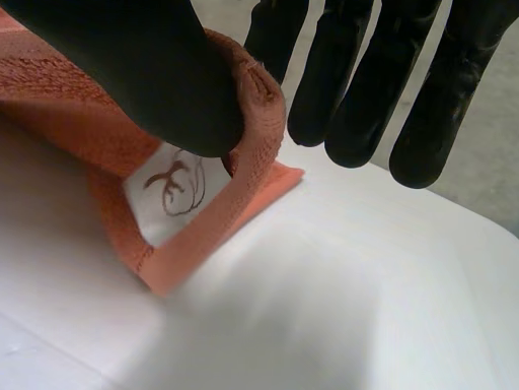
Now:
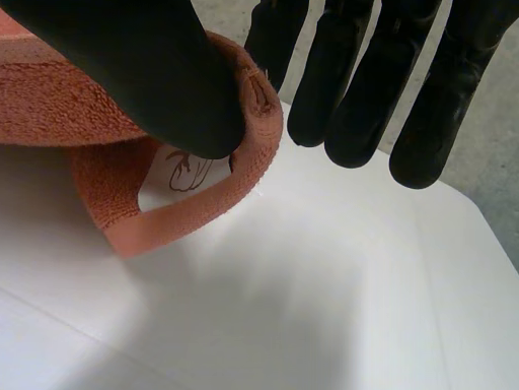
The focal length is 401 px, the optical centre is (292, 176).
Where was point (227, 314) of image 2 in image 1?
[288, 378]
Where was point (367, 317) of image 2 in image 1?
[426, 376]
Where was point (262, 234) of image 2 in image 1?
[312, 284]
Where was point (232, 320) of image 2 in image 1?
[293, 384]
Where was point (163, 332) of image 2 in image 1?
out of view
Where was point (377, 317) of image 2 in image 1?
[437, 375]
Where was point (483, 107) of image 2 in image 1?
out of view
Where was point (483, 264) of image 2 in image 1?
out of view
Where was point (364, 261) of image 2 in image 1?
[416, 311]
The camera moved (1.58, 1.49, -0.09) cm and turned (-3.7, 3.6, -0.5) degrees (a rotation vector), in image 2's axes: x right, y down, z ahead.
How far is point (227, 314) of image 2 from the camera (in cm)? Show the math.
In image 1: (288, 378)
Lens distortion: small
Without the rotation = (288, 378) rotated by (3.7, -3.6, 0.5) degrees = (262, 347)
Parallax in x = 262 - 227 = 35 px
Pixels from centre = 262 - 292 = -30 px
Depth = (focal length * move right - pixels from centre * move ahead) / parallax = (401 * 1.58 - (-30) * (-0.09)) / 35 = (633.58 - 2.7) / 35 = 630.88 / 35 = 18.0 cm
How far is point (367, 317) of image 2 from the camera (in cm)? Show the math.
In image 1: (426, 376)
Lens distortion: small
Without the rotation = (426, 376) rotated by (3.7, -3.6, 0.5) degrees = (394, 342)
Parallax in x = 394 - 367 = 27 px
Pixels from centre = 394 - 292 = 102 px
Depth = (focal length * move right - pixels from centre * move ahead) / parallax = (401 * 1.58 - 102 * (-0.09)) / 27 = (633.58 - (-9.18)) / 27 = 642.76 / 27 = 23.8 cm
